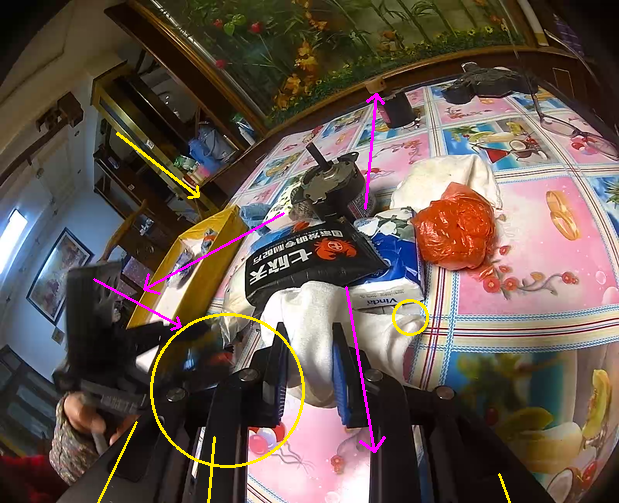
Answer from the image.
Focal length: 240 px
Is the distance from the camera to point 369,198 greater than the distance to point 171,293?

no

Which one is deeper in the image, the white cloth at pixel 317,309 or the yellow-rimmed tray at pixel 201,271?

the yellow-rimmed tray

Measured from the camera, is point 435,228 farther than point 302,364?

yes

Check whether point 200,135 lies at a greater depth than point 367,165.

yes

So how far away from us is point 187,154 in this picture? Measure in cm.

194.1 centimetres

